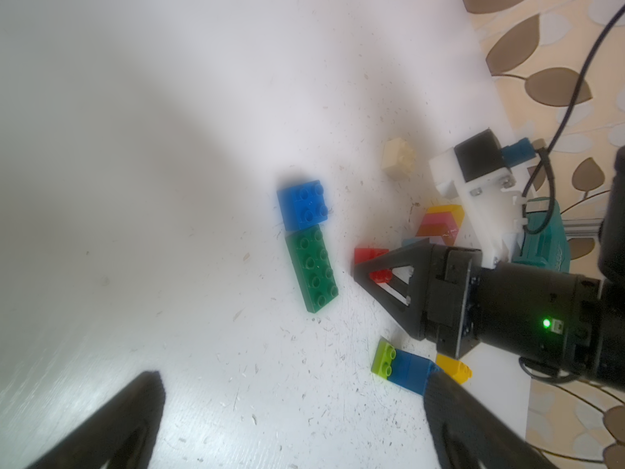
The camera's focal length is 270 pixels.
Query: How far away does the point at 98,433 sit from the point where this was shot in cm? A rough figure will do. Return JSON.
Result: {"estimate_cm": 6}
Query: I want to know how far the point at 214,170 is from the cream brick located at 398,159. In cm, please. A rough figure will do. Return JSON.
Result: {"estimate_cm": 20}
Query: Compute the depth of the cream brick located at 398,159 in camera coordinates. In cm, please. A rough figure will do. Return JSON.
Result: {"estimate_cm": 30}
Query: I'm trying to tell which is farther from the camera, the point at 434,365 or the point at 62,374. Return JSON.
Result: {"estimate": "point at 434,365"}
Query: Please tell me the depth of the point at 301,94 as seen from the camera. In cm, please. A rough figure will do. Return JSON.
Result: {"estimate_cm": 24}
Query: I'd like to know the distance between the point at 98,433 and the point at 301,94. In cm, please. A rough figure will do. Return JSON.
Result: {"estimate_cm": 24}
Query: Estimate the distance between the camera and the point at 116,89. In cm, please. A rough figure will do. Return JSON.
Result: {"estimate_cm": 15}
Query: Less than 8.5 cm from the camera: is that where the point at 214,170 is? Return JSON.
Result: {"estimate": false}
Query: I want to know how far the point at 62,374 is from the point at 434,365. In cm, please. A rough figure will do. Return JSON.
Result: {"estimate_cm": 29}
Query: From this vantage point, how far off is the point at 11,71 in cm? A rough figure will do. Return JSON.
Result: {"estimate_cm": 12}
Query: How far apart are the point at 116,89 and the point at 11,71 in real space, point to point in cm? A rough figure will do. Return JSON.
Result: {"estimate_cm": 4}
